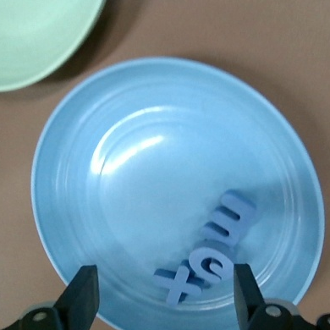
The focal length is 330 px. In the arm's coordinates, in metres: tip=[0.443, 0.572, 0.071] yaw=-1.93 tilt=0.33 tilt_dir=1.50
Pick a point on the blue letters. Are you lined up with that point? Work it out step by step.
Blue letters: pixel (206, 256)
Going straight down, the gripper lands at: (201, 223)
Gap right in the image ≈ 0.006 m
Gap up in the image ≈ -0.019 m
Image right, in the arm's axes = (cos(yaw), sin(yaw)) = (cos(-1.93), sin(-1.93)) = (-0.352, -0.936)
Image up, in the arm's axes = (-sin(yaw), cos(yaw)) = (0.936, -0.352)
Move = gap right × image right + gap up × image up = 0.006 × (-0.352, -0.936) + (-0.019) × (0.936, -0.352) = (-0.020, 0.001) m
Goal = tip + move = (0.443, 0.572) + (-0.020, 0.001) = (0.423, 0.573) m
Length of the move = √((-0.020)² + 0.001²) = 0.02002 m
Lined up (within 0.02 m)? 0.02002 ≥ 0.02, so no
